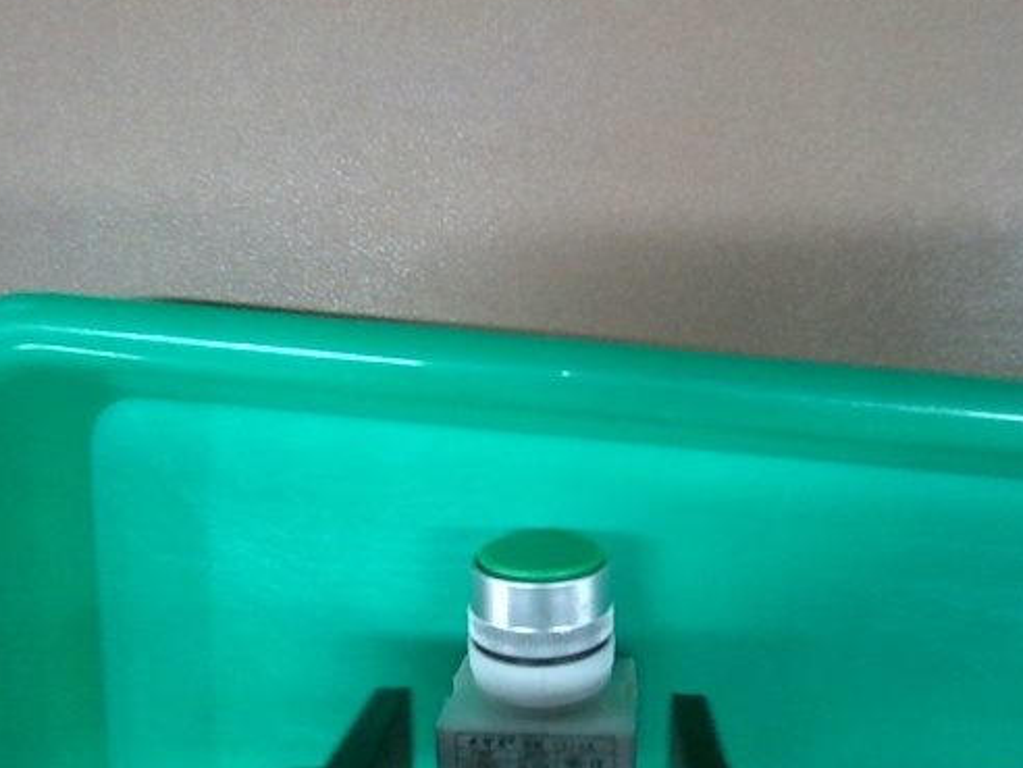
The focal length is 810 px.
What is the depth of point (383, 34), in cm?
14.8
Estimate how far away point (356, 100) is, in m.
0.150
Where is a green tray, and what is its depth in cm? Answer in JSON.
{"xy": [200, 523], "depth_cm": 16.7}
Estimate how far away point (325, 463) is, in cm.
16.3
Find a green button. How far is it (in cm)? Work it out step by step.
Location: (533, 556)
Endpoints: (477, 555), (604, 555)
Apparent span = 604 - 477 = 127 px
Real span: about 2.3 cm
Depth = focal length * real span / apparent span = 810 * 2.3 / 127 = 14.7 cm
